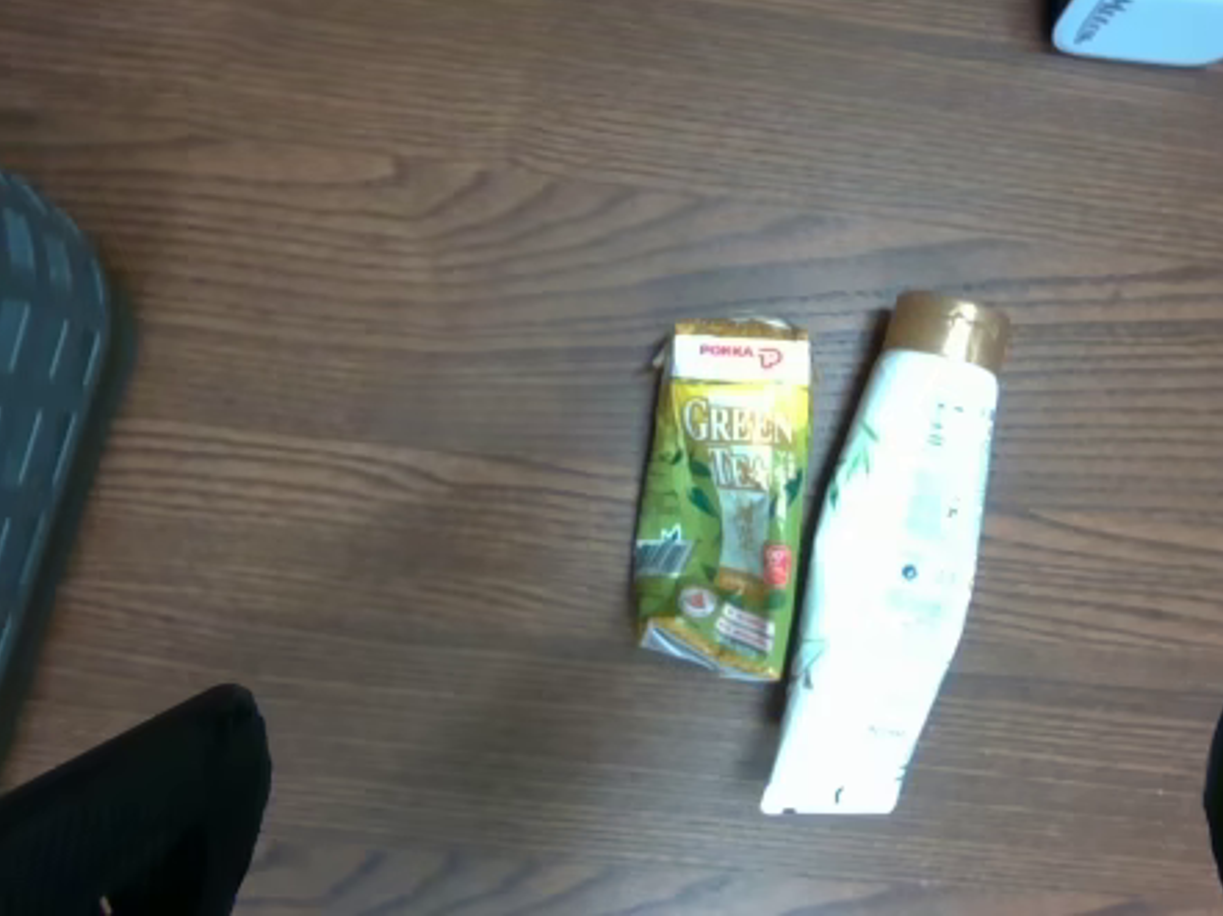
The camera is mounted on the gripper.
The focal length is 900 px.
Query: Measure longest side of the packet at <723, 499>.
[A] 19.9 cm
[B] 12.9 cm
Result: [B] 12.9 cm
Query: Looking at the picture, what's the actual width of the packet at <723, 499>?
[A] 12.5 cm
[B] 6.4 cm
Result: [B] 6.4 cm
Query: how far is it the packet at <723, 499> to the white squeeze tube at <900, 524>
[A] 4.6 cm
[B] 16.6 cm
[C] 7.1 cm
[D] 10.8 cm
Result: [C] 7.1 cm
